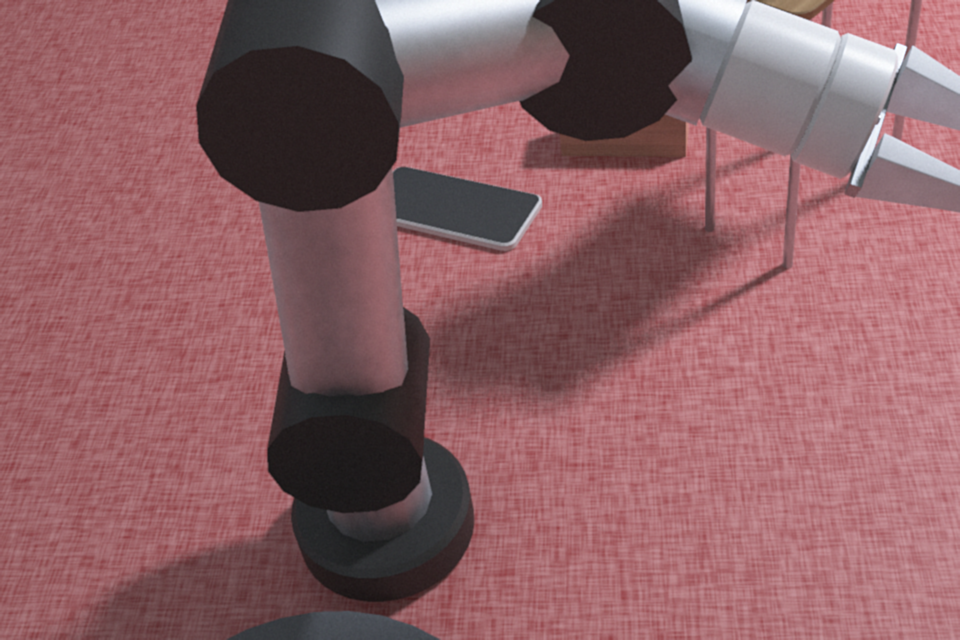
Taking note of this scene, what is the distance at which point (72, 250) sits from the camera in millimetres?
1094

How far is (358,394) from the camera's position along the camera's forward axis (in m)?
0.698

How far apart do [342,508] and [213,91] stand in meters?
0.297

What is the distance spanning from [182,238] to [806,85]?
63.6cm

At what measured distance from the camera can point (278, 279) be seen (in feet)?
2.144

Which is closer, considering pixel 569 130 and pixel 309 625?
pixel 569 130

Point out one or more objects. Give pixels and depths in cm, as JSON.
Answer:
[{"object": "phone", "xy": [462, 208], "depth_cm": 106.1}]

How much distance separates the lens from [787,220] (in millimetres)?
943

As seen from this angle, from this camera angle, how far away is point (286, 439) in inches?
27.65

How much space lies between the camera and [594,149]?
109.9 cm

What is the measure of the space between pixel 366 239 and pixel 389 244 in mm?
22

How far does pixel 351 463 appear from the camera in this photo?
0.716 metres

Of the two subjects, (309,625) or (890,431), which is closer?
(309,625)

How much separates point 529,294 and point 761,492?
255 mm

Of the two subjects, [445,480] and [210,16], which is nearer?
[445,480]

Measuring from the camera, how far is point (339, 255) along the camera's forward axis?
0.624 metres

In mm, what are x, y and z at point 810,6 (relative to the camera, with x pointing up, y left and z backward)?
(202, -213, -809)

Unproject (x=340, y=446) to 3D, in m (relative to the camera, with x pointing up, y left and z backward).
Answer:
(-0.071, 0.078, -0.706)
